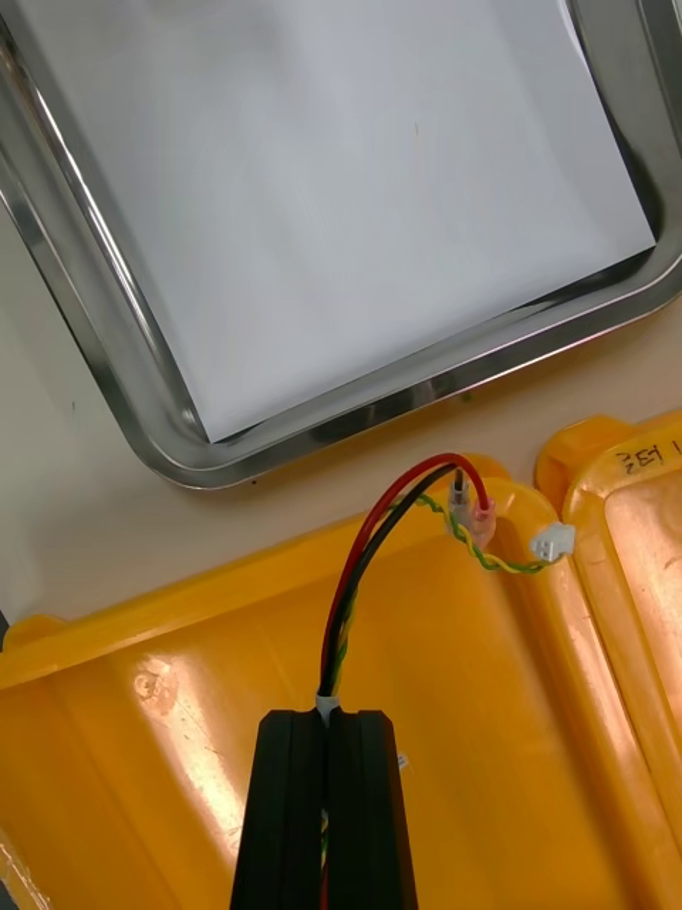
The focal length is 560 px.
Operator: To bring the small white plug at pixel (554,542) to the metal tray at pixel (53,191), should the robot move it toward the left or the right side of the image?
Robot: Left.
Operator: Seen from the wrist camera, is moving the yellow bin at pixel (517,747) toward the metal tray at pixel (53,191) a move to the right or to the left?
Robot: Left.
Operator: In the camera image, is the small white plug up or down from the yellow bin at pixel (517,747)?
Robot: Up.
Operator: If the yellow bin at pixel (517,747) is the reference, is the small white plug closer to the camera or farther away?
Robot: Closer.
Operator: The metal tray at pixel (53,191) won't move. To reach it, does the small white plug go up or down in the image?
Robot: Up.
